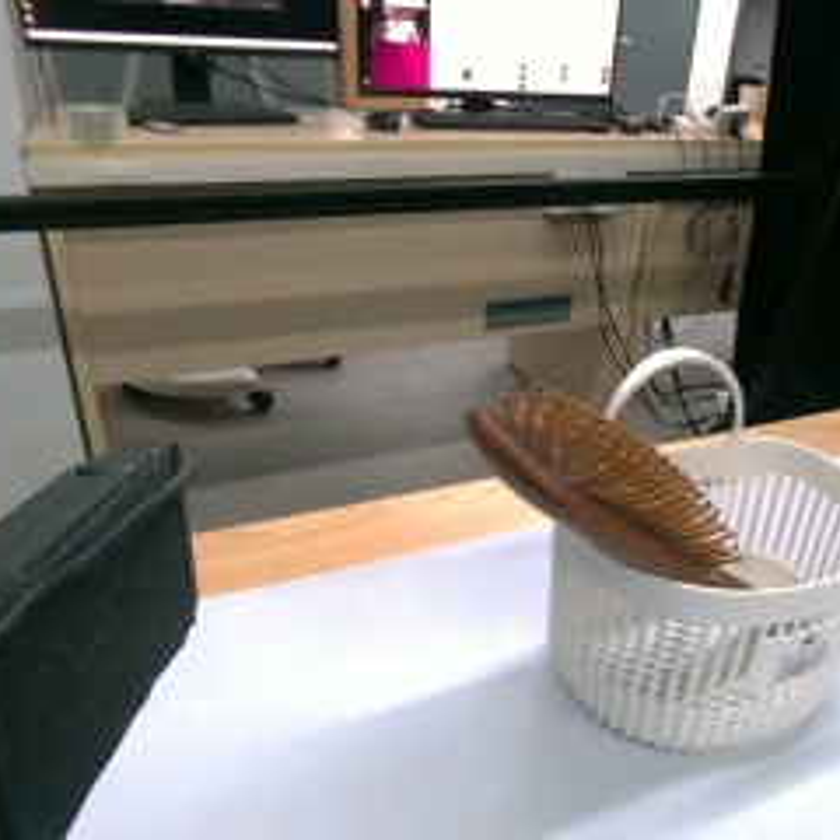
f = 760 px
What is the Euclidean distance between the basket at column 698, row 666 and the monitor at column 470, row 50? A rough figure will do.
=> 65 in.
